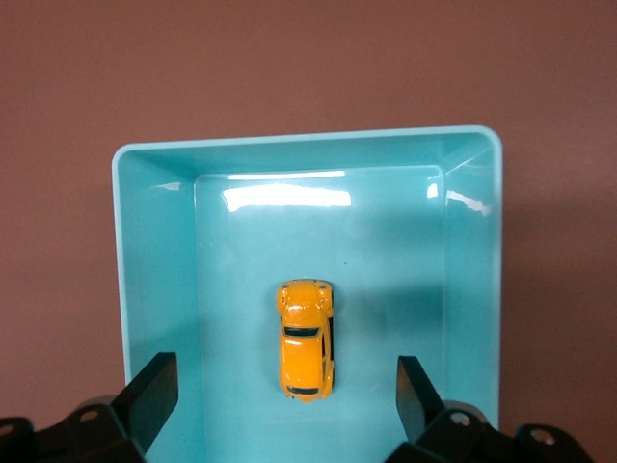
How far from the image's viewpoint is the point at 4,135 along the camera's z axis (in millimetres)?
357

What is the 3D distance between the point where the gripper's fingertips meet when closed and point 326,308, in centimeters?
14.3

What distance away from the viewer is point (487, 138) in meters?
0.215

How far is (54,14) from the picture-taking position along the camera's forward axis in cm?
34.3

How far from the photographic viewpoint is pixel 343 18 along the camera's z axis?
31.2 cm

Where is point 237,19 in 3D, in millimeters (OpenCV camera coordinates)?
(-64, -188, 323)

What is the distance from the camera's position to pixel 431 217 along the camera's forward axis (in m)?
0.314

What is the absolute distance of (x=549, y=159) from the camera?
0.301 m

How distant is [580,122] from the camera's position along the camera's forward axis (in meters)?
0.296

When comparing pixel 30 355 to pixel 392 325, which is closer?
pixel 392 325

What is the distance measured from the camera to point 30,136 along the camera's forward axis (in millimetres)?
354

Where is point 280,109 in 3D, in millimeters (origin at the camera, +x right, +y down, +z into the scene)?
(-27, -109, 324)

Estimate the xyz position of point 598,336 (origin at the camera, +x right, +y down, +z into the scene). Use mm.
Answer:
(237, 83, 306)

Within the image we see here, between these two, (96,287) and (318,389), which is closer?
(318,389)

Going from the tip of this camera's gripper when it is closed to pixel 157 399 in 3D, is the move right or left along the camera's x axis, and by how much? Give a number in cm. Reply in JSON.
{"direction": "left", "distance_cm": 4.5}

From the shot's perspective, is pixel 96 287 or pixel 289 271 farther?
pixel 96 287

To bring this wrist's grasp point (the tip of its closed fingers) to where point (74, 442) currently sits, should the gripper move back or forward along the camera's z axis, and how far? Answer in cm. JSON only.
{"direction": "back", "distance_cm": 6.9}

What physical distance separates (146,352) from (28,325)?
0.197 metres

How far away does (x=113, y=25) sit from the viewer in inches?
13.26

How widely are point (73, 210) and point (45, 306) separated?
100mm

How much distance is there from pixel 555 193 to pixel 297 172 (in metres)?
0.214

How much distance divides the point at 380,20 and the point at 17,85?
341 mm

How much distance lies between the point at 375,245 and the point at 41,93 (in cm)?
34.2

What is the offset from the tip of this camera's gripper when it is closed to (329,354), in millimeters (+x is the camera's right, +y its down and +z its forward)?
(25, 36, 144)

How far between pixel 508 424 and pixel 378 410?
0.111 meters
